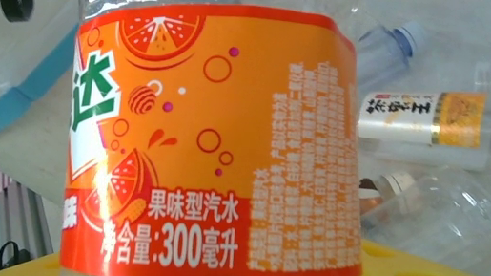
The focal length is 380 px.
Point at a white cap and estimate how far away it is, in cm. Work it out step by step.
Location: (413, 31)
Edge pixels: (407, 23), (423, 49)
Size in the image = sqrt((423 - 407)**2 + (49 - 23)**2) = 31 px
Physical size ~ 3.0 cm
Distance from the camera = focal length * physical size / size in the image = 380 * 3.0 / 31 = 36.8 cm
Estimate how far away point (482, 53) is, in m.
0.354
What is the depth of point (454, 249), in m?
0.259
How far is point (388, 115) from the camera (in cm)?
29.4
